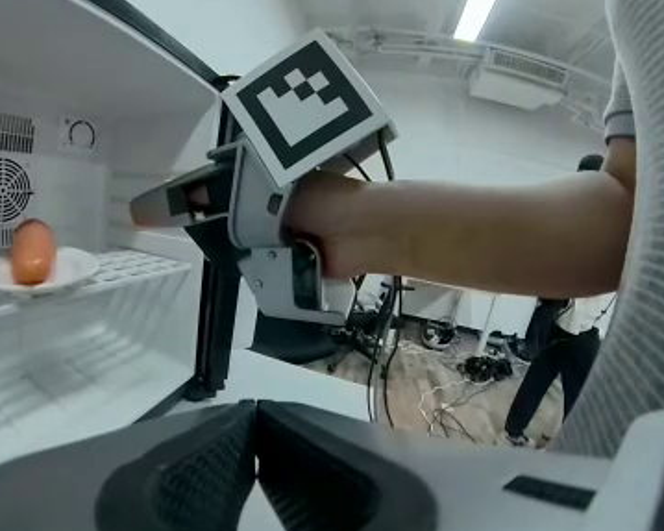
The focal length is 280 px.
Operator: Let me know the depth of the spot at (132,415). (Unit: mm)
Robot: 248 millimetres.
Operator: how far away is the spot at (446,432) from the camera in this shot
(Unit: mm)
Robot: Roughly 1690 millimetres.
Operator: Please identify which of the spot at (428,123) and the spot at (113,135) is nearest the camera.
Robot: the spot at (113,135)
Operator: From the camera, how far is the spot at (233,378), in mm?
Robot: Estimated at 473 millimetres.
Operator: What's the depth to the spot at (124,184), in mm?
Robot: Its depth is about 338 millimetres.
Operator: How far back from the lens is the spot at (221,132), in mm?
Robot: Roughly 329 millimetres from the viewpoint.
